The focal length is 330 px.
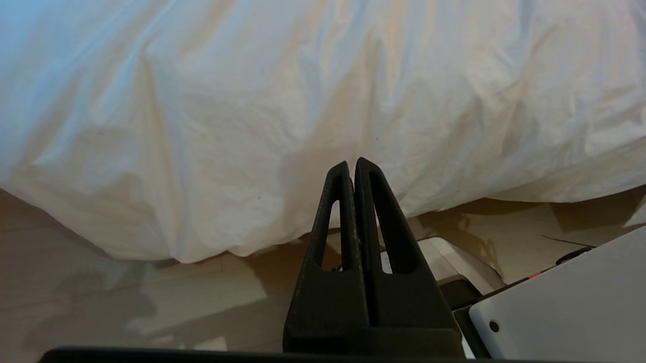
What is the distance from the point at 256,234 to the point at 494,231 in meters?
0.877

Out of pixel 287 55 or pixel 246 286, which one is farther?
pixel 246 286

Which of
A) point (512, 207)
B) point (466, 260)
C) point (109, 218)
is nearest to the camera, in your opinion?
point (109, 218)

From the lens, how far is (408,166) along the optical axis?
21.01 inches

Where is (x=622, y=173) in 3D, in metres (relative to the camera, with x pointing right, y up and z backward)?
(0.672, 0.030, -0.740)

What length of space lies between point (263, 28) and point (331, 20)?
99 mm

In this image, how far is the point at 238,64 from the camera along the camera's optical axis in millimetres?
428

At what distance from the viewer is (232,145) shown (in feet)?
1.467

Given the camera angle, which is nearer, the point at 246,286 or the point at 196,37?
the point at 196,37

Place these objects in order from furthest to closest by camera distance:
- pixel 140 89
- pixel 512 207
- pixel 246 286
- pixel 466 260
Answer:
pixel 512 207 → pixel 246 286 → pixel 466 260 → pixel 140 89

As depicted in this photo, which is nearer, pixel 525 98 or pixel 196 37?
pixel 196 37

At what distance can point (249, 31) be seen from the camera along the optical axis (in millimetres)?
433

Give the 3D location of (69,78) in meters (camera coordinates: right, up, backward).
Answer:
(-0.313, 0.132, -0.394)

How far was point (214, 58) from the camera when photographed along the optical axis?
0.420 metres

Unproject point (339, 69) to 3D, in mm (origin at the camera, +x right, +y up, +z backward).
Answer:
(19, 164, -458)

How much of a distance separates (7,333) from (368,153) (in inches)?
35.26

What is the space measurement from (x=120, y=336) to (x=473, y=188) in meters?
0.854

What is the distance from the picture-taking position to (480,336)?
320mm

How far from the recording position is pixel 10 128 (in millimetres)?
402

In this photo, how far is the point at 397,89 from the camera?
491 mm

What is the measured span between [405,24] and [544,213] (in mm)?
970

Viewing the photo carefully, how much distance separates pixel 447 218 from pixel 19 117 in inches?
40.78

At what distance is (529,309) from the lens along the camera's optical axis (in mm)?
277
